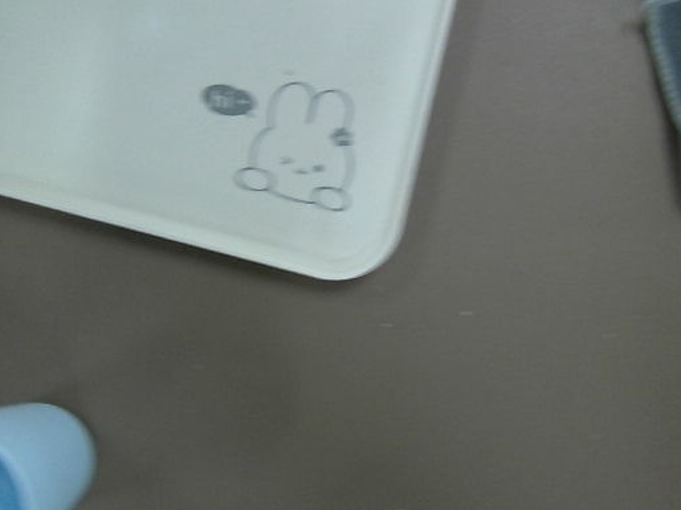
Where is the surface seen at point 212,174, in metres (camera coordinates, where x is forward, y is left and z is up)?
(0.325, 0.068, 0.043)

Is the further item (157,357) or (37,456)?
(157,357)

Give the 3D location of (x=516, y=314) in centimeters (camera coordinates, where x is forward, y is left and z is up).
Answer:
(32.0, -9.2, -3.1)

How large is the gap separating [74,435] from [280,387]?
0.342 ft

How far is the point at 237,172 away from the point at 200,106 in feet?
0.135

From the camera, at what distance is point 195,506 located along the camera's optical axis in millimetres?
322

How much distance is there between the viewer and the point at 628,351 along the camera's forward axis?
31.7cm

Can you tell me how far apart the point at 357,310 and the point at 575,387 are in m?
0.120

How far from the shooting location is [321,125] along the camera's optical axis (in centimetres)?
32.4

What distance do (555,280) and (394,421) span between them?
4.41 inches

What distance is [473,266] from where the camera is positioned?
32.1 centimetres

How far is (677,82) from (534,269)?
0.397 ft

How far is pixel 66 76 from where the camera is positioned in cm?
32.9

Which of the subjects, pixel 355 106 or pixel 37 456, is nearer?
pixel 37 456

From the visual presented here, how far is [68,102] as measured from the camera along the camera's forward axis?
1.078 ft

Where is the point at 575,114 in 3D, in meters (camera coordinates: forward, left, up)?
(0.321, -0.124, 0.074)

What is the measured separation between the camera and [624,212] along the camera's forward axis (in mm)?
319

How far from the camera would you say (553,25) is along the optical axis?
0.323m

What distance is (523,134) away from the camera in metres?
0.322

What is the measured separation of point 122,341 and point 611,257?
26.0 centimetres
